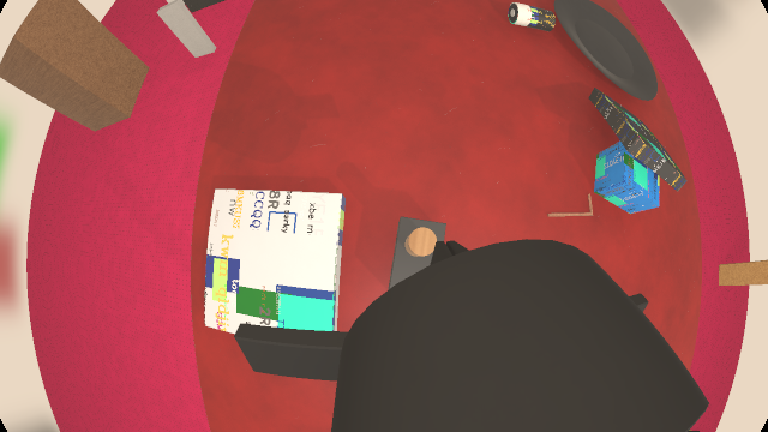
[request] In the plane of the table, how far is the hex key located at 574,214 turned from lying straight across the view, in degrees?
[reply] 1
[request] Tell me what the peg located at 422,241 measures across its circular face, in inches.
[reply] 0.7
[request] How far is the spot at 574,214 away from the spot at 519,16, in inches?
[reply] 10.3
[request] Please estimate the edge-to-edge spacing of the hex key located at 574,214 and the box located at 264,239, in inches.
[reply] 7.8
